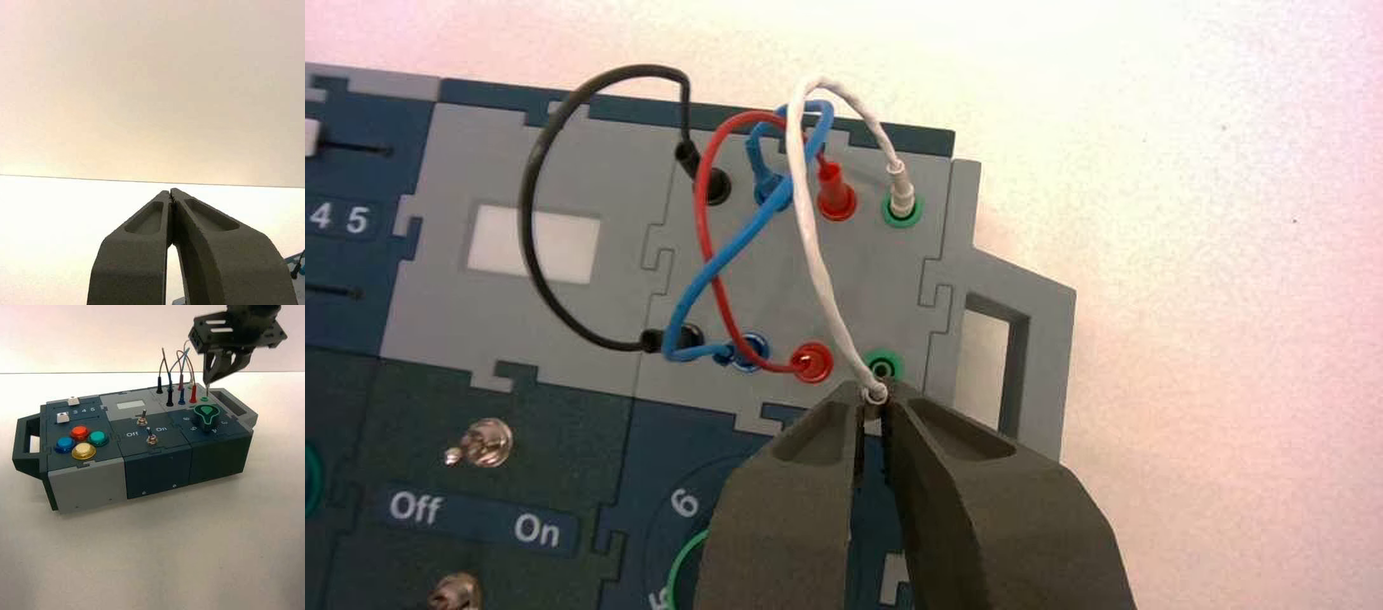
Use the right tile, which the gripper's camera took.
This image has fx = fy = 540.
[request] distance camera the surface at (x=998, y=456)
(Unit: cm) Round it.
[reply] About 9cm.
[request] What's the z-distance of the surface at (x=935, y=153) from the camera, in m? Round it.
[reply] Around 0.19m.
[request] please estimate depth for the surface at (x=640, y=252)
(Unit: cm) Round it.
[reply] Roughly 19cm.
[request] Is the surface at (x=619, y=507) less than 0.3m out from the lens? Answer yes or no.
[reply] yes
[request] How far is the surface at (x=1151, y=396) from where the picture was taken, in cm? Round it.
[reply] Somewhere near 26cm.
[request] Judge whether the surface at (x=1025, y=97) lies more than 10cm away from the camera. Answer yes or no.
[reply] yes
